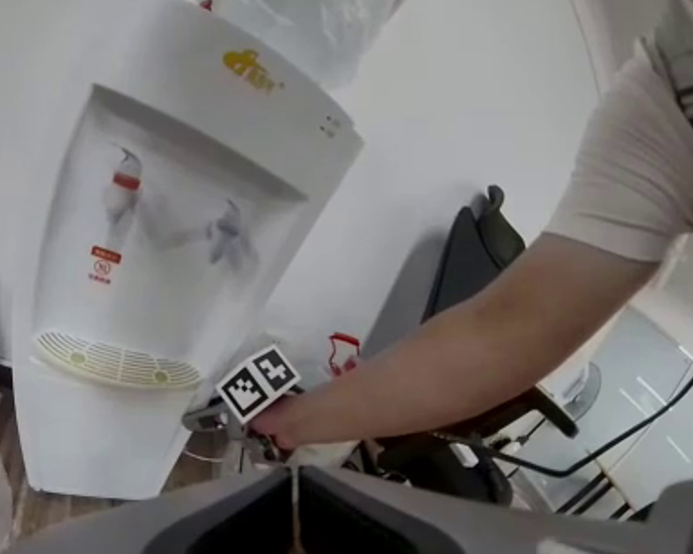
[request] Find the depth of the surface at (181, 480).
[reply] 49.9 centimetres
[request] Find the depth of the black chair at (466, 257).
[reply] 79.0 centimetres
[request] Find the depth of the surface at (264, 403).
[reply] 30.5 centimetres
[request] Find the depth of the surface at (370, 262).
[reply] 78.0 centimetres
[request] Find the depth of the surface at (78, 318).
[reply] 22.8 centimetres
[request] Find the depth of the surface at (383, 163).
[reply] 68.2 centimetres
